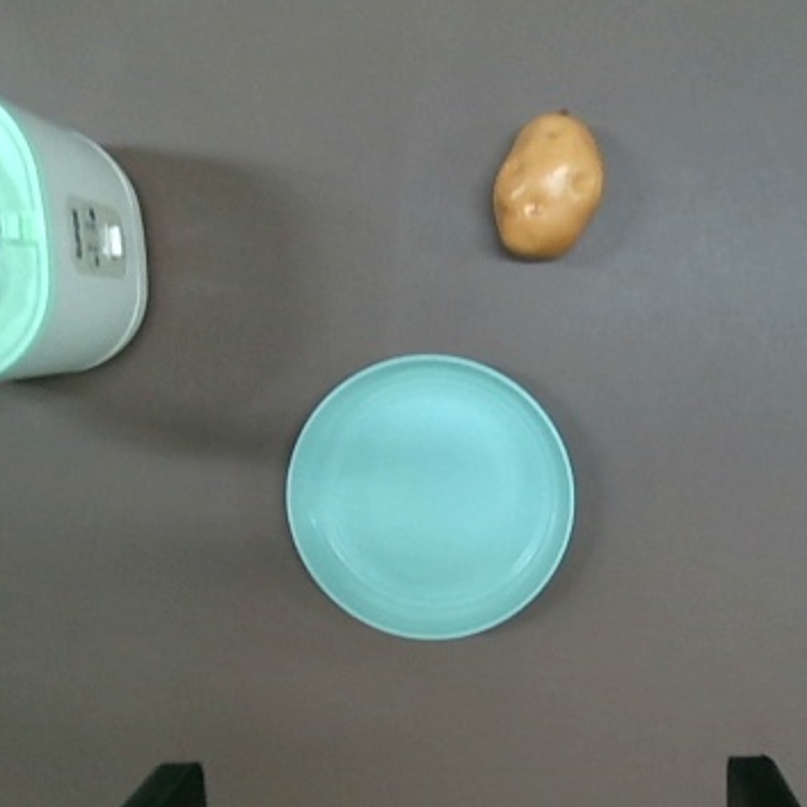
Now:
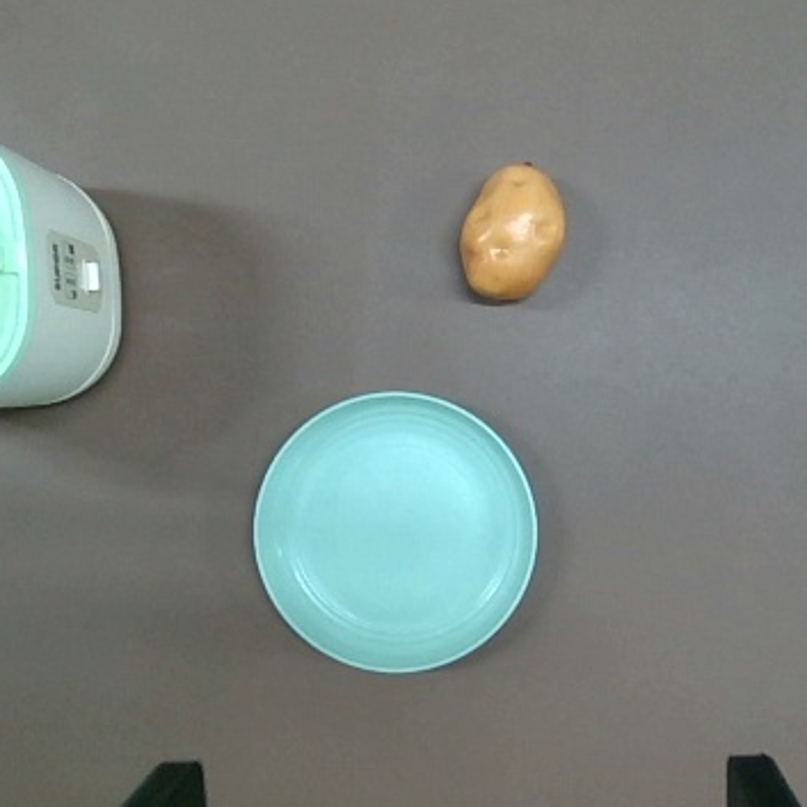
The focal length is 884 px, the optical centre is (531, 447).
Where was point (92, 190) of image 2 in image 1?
[113, 149]
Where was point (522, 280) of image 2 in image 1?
[558, 237]
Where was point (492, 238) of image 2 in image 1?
[526, 194]
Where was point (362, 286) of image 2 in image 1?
[392, 245]
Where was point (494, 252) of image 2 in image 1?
[529, 209]
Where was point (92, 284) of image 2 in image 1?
[115, 249]
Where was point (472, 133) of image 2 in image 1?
[504, 80]
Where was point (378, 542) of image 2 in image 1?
[412, 508]
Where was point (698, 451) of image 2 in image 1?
[741, 414]
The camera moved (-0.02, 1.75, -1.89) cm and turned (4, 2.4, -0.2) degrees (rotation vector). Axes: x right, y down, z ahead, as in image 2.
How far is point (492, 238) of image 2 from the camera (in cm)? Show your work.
Same point in image 1: (526, 194)
Lens distortion: small
With the camera's turn undone = (526, 194) rotated by (-4, -2.4, 0.2) degrees = (490, 259)
Parallax in y = 259 - 238 = 21 px
Pixels from centre = 259 - 447 = -188 px
Depth = (focal length × move down - pixels from centre × move ahead) / parallax = (884 × 1.75 - (-188) × (-1.89)) / 21 = (1547 - 355.32) / 21 = 1191.68 / 21 = 56.7 cm
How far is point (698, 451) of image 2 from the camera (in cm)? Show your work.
Same point in image 1: (741, 414)
Lens distortion: small
With the camera's turn undone = (741, 414) rotated by (-4, -2.4, 0.2) degrees = (702, 476)
Parallax in y = 476 - 451 = 25 px
Pixels from centre = 476 - 447 = 29 px
Depth = (focal length × move down - pixels from centre × move ahead) / parallax = (884 × 1.75 - 29 × (-1.89)) / 25 = (1547 - (-54.81)) / 25 = 1601.81 / 25 = 64.1 cm
